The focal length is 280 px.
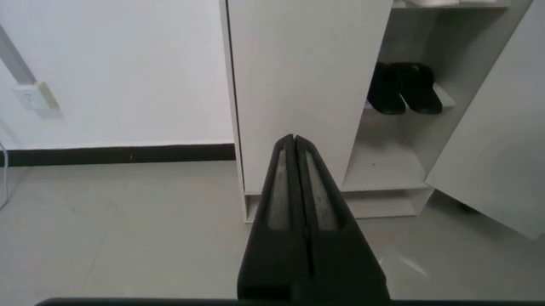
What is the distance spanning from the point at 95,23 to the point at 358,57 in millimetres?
699

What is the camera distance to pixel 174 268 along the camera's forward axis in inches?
31.97

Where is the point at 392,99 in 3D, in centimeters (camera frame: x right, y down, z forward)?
(30.8, -13.8, 68.7)

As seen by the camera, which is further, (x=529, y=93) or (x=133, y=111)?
(x=133, y=111)

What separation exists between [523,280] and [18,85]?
62.94 inches

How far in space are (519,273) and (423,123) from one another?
1.710ft

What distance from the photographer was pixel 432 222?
0.925 m

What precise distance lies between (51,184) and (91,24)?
0.610 meters

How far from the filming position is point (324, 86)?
0.567m

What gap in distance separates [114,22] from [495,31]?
91.6 centimetres

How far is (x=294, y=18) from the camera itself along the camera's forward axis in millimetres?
470

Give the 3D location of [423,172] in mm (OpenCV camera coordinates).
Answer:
(474, 54, 846)

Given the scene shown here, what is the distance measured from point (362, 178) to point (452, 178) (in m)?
0.238

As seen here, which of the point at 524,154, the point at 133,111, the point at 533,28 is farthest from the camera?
the point at 133,111

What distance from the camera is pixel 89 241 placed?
862 mm

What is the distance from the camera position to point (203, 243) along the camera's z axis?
864mm

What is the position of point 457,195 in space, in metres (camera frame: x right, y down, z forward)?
(0.526, 0.113, 0.765)

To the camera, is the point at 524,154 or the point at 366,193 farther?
the point at 366,193

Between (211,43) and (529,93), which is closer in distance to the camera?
(529,93)

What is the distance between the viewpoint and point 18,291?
76.8cm

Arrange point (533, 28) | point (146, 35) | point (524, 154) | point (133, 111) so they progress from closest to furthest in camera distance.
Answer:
point (533, 28) → point (524, 154) → point (146, 35) → point (133, 111)

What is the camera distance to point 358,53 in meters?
0.524

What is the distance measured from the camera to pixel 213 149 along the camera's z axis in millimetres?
1047
